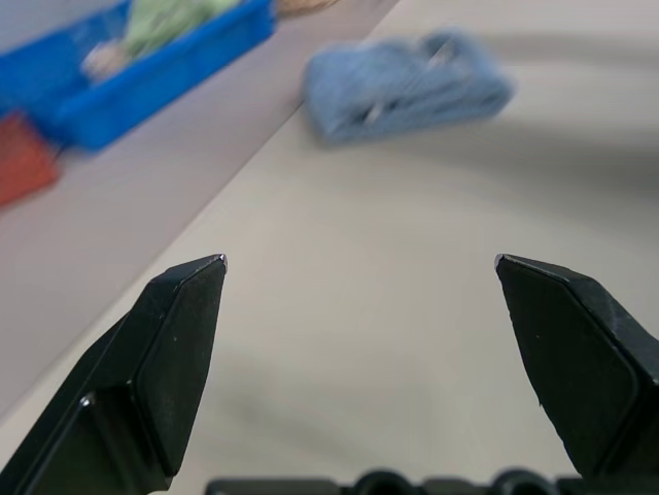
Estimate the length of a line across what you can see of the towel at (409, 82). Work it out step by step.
Physical span ≈ 18.3 cm
Edges: (304, 102), (497, 66)
Span in the image = √((497 − 304)² + (102 − 66)²) = 196 px
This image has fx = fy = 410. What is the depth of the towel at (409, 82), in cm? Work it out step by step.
Distance = focal length × physical span ÷ span in the image = 410 × 18.3 ÷ 196 = 38.3 cm
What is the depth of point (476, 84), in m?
0.355
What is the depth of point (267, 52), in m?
0.517
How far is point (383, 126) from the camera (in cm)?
34.3
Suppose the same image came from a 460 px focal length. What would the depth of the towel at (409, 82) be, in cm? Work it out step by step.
Distance = focal length × physical span ÷ span in the image = 460 × 18.3 ÷ 196 = 42.9 cm
